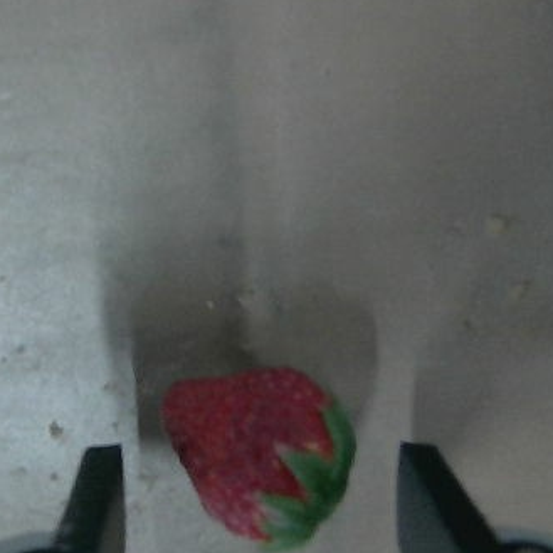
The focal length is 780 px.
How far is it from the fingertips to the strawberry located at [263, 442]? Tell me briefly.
It measures 2 cm.
